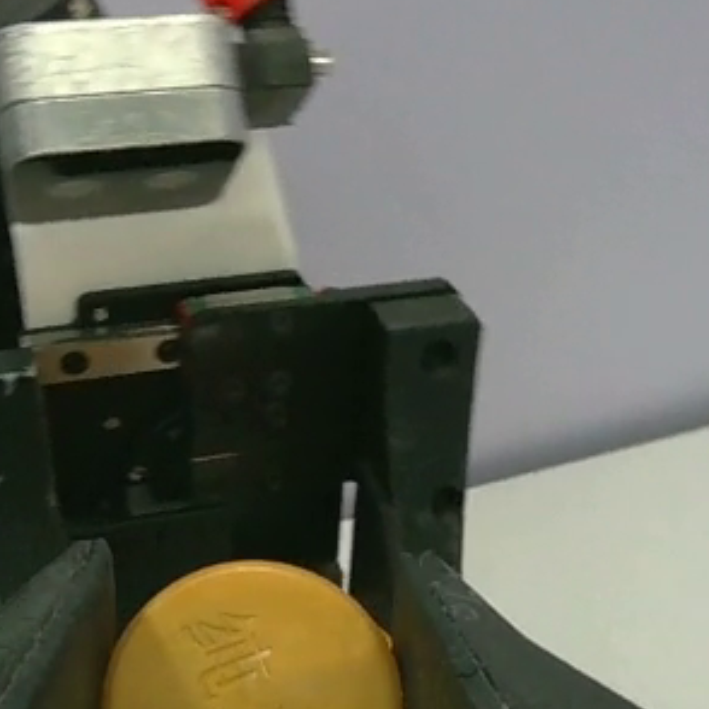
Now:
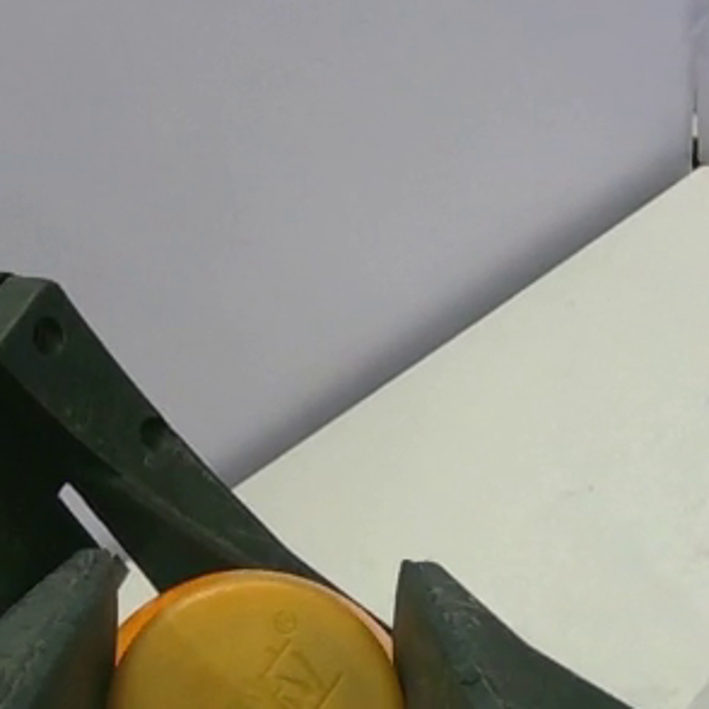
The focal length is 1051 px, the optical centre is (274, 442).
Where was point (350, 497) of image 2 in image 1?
[579, 537]
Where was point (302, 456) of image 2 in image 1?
[545, 483]
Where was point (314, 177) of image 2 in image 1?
[657, 220]
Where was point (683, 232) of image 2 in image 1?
out of view
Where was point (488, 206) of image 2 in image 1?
out of view
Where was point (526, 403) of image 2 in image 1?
out of view
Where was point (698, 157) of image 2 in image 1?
out of view
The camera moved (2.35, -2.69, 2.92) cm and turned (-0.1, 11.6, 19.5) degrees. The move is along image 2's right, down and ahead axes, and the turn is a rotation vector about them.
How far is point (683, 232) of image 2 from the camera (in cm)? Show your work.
In image 1: out of view, so can't triangulate
Depth by eye ≈ 88.0 cm
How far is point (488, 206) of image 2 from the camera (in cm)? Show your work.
In image 1: out of view, so can't triangulate
Depth by eye ≈ 83.3 cm
